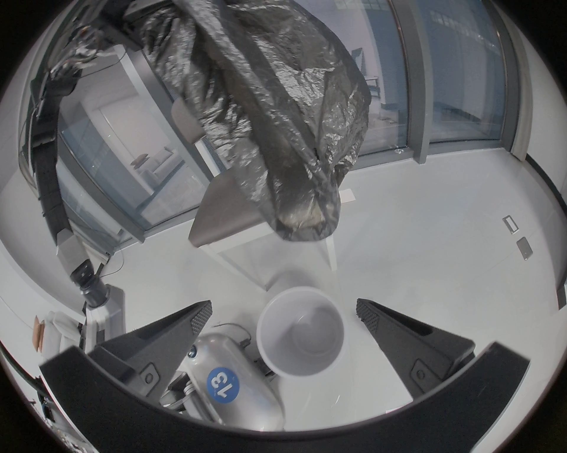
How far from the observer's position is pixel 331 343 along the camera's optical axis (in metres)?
0.447

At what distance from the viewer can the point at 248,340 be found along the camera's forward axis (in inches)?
18.79

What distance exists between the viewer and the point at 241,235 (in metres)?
0.389

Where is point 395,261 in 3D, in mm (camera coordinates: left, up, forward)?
(-471, -145, 547)

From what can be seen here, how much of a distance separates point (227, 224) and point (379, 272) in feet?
1.951

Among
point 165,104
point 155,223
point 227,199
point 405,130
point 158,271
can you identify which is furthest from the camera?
point 155,223

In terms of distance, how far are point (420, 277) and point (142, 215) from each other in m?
2.404

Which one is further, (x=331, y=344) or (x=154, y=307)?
(x=154, y=307)

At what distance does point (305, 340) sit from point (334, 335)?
0.108 meters

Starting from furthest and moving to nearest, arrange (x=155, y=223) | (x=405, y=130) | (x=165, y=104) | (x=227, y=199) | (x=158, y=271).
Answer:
(x=155, y=223), (x=158, y=271), (x=405, y=130), (x=165, y=104), (x=227, y=199)

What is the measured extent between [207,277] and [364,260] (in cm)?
85.5

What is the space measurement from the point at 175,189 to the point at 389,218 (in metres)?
1.630

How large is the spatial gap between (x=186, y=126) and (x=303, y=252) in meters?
0.737

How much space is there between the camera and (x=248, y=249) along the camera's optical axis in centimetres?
87.3

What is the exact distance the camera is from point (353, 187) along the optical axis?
0.895 m

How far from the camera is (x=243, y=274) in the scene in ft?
1.761

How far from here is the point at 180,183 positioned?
1.157 m

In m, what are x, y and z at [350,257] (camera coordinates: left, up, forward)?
(-0.297, -0.135, 0.639)

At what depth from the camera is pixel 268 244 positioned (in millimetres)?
845

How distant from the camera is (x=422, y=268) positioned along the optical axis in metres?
0.478

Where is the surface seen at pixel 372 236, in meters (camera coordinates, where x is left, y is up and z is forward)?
(-0.420, -0.049, 0.655)

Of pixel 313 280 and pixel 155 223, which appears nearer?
pixel 313 280

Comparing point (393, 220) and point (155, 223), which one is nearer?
point (393, 220)
